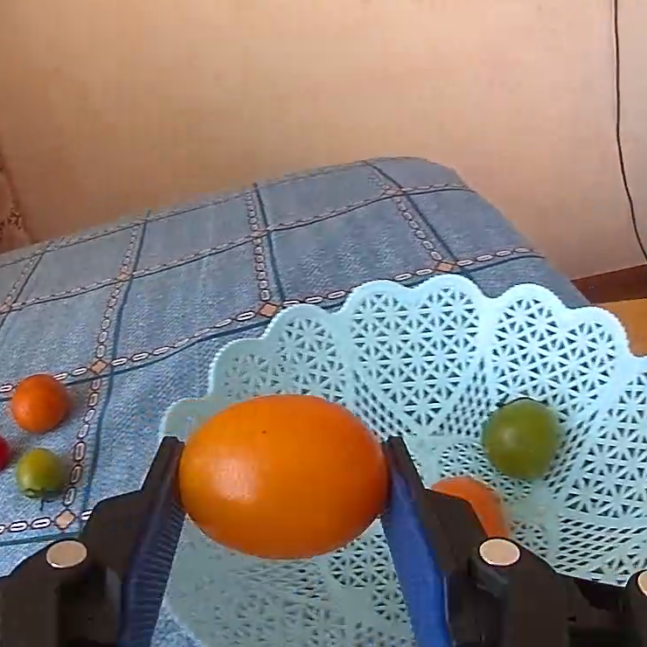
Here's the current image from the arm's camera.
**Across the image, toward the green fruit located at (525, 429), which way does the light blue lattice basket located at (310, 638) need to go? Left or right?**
Right

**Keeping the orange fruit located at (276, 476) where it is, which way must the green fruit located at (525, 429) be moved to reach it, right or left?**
Left

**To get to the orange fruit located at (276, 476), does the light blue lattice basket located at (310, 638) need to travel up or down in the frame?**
Up

